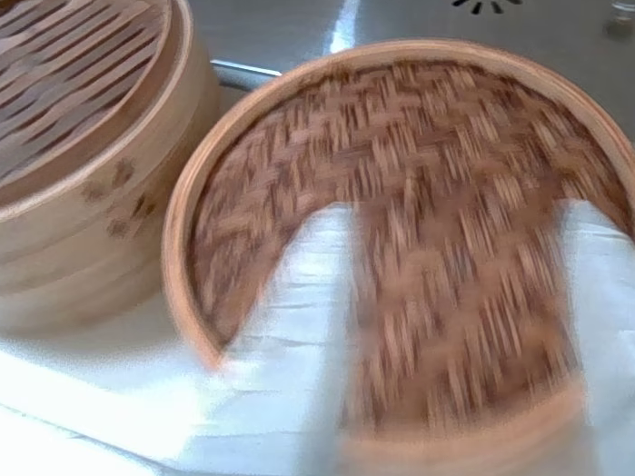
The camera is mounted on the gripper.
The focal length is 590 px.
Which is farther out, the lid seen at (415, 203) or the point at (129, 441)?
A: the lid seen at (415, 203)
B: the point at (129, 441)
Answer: B: the point at (129, 441)
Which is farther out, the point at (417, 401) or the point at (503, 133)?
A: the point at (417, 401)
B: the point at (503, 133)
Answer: B: the point at (503, 133)
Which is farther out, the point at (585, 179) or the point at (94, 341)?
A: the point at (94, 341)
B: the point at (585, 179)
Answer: A: the point at (94, 341)
